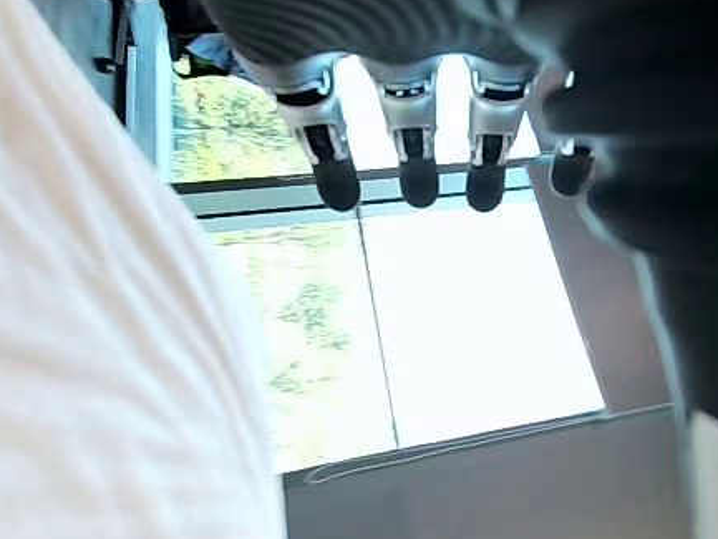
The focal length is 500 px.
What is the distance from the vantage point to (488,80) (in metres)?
0.133

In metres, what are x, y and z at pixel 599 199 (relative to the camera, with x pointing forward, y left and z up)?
(0.066, -0.034, 0.010)

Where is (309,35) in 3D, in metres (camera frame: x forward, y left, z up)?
(0.097, 0.009, 0.045)

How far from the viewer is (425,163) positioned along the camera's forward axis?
0.178 metres

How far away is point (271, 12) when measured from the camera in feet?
0.304

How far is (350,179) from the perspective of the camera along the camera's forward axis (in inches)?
6.91

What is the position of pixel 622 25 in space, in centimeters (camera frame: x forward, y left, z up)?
(5.3, -3.0, 2.8)

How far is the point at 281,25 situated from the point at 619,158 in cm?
6.7

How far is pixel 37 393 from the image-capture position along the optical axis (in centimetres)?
17.1

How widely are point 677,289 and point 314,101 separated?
0.104m

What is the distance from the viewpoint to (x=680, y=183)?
5.6cm

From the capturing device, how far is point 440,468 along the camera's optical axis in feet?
5.850

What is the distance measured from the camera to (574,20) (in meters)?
0.057

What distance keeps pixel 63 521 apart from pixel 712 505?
9.74 inches

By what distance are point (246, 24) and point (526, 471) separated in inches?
75.63

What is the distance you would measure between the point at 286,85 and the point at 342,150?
4.4 cm

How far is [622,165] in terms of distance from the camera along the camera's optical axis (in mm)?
61
